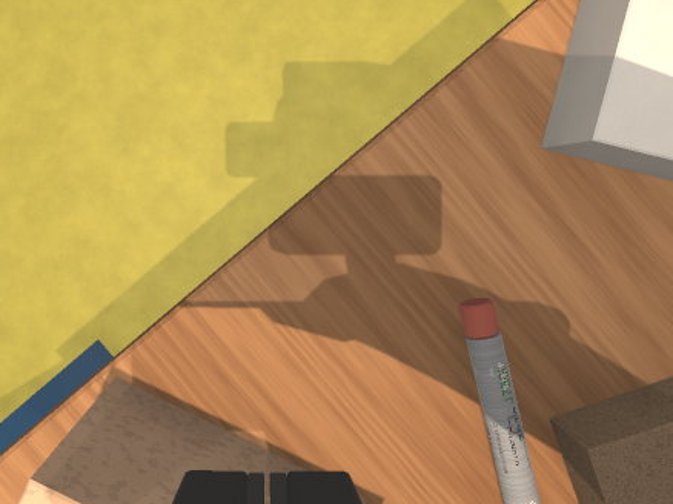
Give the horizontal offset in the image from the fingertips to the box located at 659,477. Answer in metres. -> right by 0.139 meters
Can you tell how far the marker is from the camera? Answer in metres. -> roughly 0.226 meters
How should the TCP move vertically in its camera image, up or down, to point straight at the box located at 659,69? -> up
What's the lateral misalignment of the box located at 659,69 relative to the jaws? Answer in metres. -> right by 0.132 meters
